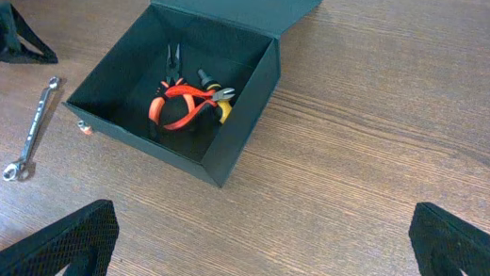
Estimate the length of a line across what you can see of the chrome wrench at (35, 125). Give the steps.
Real span ~ 16.0 cm
Edge pixels: (9, 180), (58, 78)
Span in pixels = sqrt((58 - 9)**2 + (180 - 78)**2) = 113 px
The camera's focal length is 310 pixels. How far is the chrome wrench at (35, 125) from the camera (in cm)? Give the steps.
Depth = focal length * real span / span in pixels = 310 * 16.0 / 113 = 43.9 cm
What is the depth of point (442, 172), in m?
0.356
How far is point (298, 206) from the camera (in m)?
0.353
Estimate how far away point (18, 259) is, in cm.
6.0
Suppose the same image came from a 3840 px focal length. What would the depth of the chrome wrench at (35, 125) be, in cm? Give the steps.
Depth = focal length * real span / span in pixels = 3840 * 16.0 / 113 = 543.7 cm
